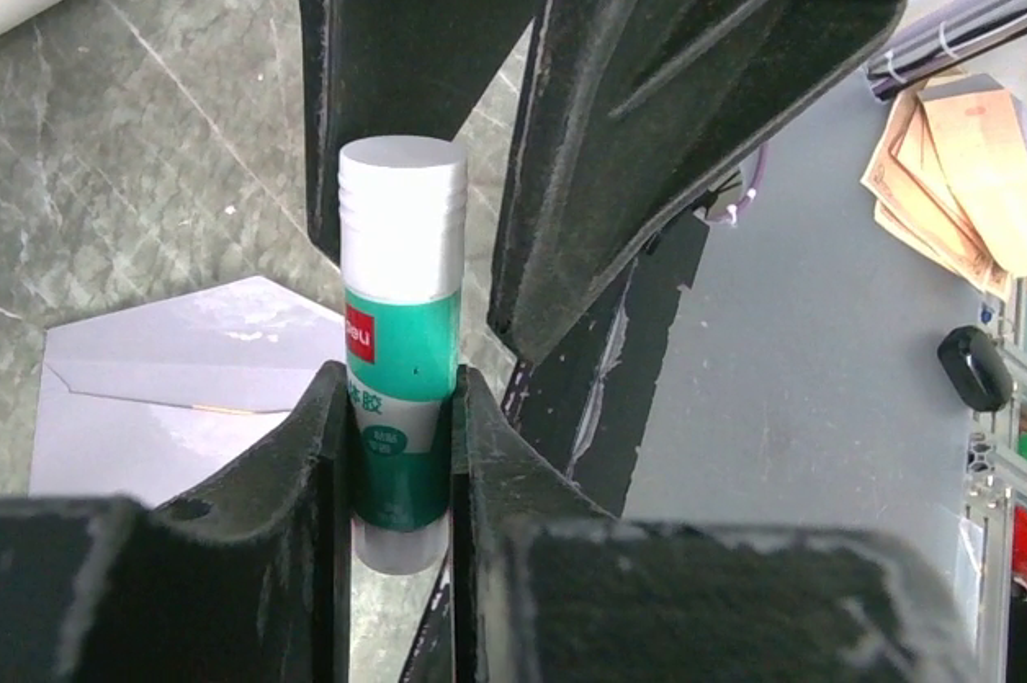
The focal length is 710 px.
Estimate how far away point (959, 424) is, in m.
0.714
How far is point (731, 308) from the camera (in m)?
0.612
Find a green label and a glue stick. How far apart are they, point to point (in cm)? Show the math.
Green label: pixel (401, 335), depth ≈ 11.1 cm
Glue stick: pixel (401, 172), depth ≈ 10.0 cm
Gap in the image plane ≈ 2.4 cm
Depth gap = 11.1 - 10.0 = 1.1 cm
Straight-line distance = sqrt(gap in the image plane^2 + depth gap^2) = sqrt(2.4^2 + 1.1^2) = 2.6 cm
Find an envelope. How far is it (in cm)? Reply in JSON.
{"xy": [175, 376], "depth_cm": 41.0}
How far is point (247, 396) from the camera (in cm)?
42.5
